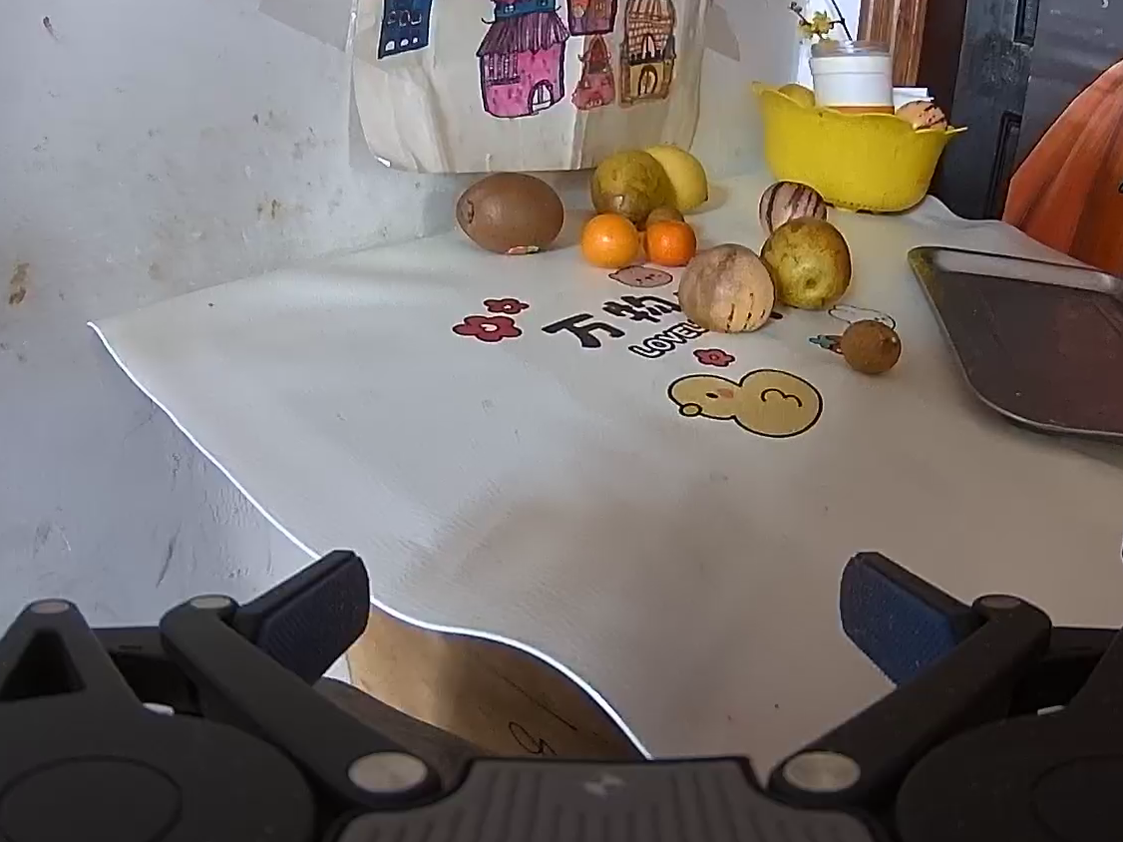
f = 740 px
Prompt: Please say whether the small brown longan appears left or right of the brown kiwi in the photo.
Response: right

Prompt: On the screen, which way vertically is the small brown longan from the yellow bowl at pixel (853, 151)? Up or down?
Response: down

Prompt: In the wrist camera image, does the empty metal tray at pixel (1086, 356) need to be moved right or left to be at the yellow bowl at pixel (853, 151)?
Response: left

Prompt: In this image, would the green-yellow pear be right or left of the empty metal tray at pixel (1086, 356)?
Response: left

Prompt: Can you confirm whether the brown kiwi is narrower than 50 mm? Return a boolean.
Response: False

Prompt: Keeping the empty metal tray at pixel (1086, 356) where it is, which way must the striped tan melon be moved to reach it, right or left?
Response: right

Prompt: In camera depth, does carrying the small brown longan to the yellow bowl at pixel (853, 151) take it farther from the lens or closer to the lens?
Response: farther

